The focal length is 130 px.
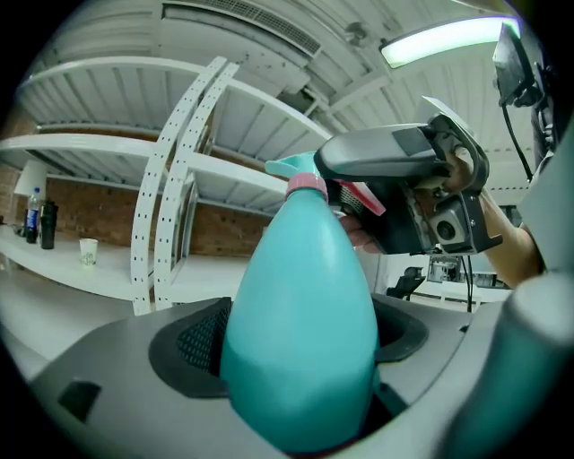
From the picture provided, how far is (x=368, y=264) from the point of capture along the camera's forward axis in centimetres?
149.4

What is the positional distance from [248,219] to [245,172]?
0.72 m

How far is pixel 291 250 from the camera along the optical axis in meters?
0.07

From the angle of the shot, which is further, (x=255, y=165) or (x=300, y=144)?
(x=255, y=165)

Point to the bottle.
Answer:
(300, 333)

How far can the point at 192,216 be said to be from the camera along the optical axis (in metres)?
0.80

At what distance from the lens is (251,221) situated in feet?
3.72

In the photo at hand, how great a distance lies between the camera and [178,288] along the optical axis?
32.2 centimetres

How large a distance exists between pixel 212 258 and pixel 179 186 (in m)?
0.64

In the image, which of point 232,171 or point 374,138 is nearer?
point 374,138

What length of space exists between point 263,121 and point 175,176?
602 mm

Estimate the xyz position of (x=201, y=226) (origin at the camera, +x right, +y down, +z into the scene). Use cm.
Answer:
(-66.8, -2.5, 89.7)

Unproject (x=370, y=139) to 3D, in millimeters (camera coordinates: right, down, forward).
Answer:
(45, -52, 63)

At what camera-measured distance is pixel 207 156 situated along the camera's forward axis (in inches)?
14.37

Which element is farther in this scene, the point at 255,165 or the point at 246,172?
the point at 255,165

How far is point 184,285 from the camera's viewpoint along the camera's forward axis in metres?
0.35

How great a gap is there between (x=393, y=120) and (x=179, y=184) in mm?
2350

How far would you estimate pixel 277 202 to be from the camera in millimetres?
848
